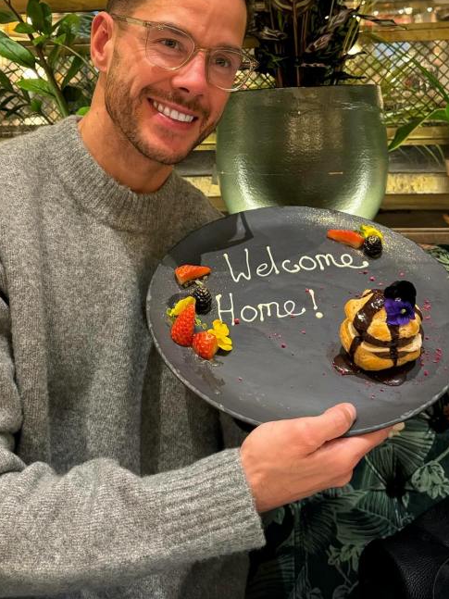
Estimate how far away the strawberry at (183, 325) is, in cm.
97.6
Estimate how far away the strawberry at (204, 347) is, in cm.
96.9
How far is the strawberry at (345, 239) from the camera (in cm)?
113.3
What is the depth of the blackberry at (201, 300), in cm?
102.3
